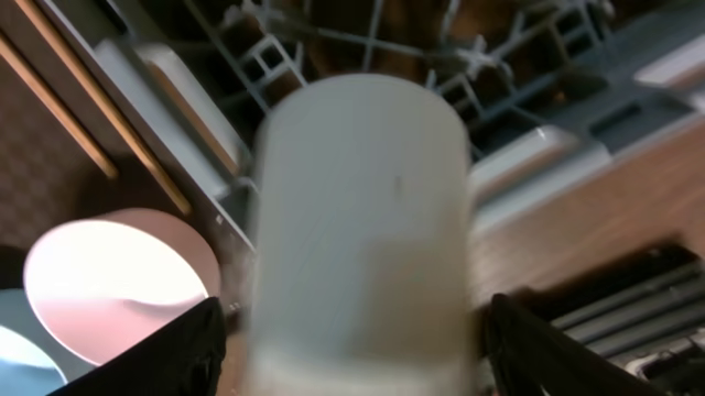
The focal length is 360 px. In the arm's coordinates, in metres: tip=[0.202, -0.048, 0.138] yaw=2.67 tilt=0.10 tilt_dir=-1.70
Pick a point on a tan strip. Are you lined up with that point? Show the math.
Tan strip: pixel (55, 40)
Spot straight below the gripper: (358, 176)
Offset right in the picture ~ -0.180 m
Offset up in the picture ~ 0.083 m
Picture right, in the arm's axes = (cos(yaw), sin(yaw)) = (cos(2.67), sin(2.67)) = (-0.891, 0.454)
Picture up, in the arm's axes = (-sin(yaw), cos(yaw)) = (-0.454, -0.891)
Move = offset right * picture right + offset up * picture up = -0.180 * (-0.891, 0.454) + 0.083 * (-0.454, -0.891) = (0.123, -0.156) m
New position = tip + move = (0.202, -0.048) + (0.123, -0.156) = (0.325, -0.204) m
Length of the move = sqrt(0.123**2 + (-0.156)**2) = 0.199 m
Lined up (within 0.02 m)? 0.199 >= 0.02, so no
